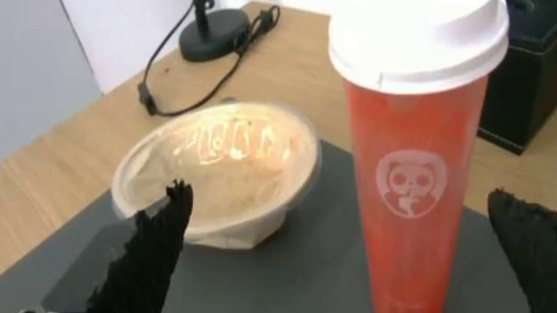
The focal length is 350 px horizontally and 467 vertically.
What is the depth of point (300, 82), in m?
0.561
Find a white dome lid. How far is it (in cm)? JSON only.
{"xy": [415, 31], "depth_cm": 15.8}
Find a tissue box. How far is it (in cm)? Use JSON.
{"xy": [550, 14], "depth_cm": 35.7}
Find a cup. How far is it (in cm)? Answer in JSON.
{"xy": [415, 80], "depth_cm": 15.4}
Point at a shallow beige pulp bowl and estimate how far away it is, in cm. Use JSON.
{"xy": [250, 156], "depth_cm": 38.5}
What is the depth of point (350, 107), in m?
0.192
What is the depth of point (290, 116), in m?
0.361
